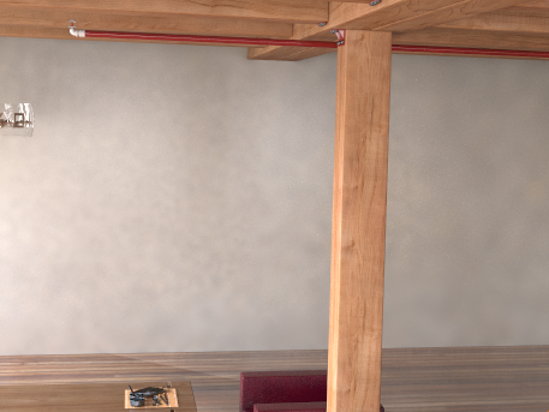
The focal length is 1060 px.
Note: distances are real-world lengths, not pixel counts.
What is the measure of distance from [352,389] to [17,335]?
17.5 feet

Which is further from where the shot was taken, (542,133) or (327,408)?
(542,133)

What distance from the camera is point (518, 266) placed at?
463 inches

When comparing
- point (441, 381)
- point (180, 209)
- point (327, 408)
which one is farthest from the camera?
point (180, 209)

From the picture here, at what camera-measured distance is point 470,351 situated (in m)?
11.5

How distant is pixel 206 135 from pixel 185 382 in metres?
3.82

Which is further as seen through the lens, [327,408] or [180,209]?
[180,209]

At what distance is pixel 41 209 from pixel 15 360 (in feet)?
4.98

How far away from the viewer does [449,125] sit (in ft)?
37.8

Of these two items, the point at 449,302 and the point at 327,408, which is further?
the point at 449,302

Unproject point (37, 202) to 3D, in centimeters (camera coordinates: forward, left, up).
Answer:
(1101, 237, 4)

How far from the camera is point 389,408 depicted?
927cm

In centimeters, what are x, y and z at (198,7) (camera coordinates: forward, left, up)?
(642, 45, 119)

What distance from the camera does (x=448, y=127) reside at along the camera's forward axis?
11515 mm

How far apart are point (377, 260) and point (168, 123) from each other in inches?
192

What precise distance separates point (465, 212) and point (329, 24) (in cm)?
555

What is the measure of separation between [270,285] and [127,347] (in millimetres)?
1605

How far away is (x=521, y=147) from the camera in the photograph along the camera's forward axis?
11645 mm

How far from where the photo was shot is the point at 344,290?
6.70 metres

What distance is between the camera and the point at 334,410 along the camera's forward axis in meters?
6.79

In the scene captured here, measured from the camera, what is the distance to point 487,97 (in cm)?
1154

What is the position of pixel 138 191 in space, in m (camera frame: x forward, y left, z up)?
(11.14, 1.39, 0.15)

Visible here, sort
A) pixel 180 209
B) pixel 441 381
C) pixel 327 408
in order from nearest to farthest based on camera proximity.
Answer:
pixel 327 408, pixel 441 381, pixel 180 209
